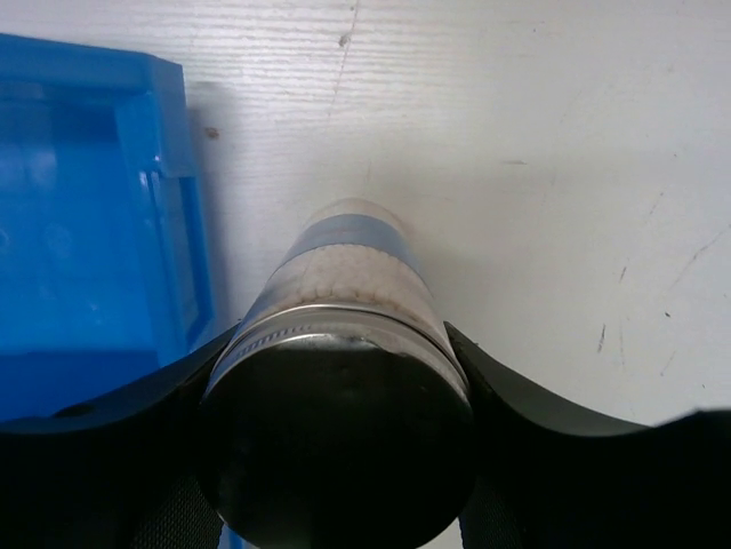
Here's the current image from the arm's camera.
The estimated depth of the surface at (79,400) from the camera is 20cm.
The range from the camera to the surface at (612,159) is 22cm.
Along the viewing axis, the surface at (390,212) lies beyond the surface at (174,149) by 6cm.
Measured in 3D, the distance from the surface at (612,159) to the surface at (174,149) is 20cm.
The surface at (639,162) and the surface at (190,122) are 22cm apart.
